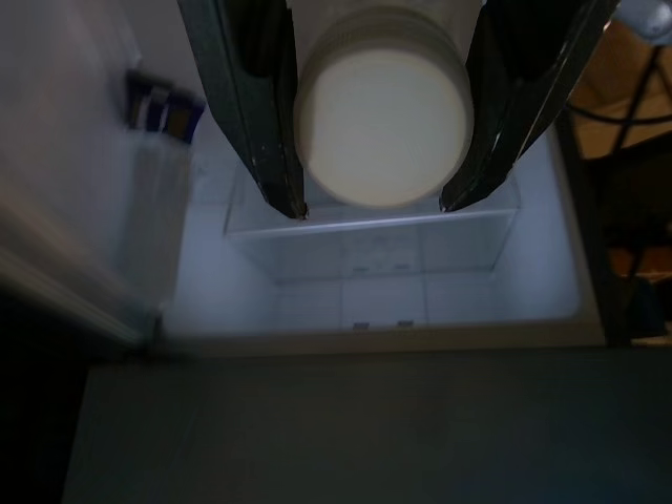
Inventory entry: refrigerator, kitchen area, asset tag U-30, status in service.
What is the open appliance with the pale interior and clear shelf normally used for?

It is normally used to keep food and drinks cold.

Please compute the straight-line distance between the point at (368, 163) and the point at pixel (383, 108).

1.1 centimeters

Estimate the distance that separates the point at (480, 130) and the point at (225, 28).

5.0 centimeters

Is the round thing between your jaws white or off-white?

Yes, it is a white or off-white colour.

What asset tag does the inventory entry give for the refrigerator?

The refrigerator's asset tag is U-30.

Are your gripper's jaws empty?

No, they aren't.

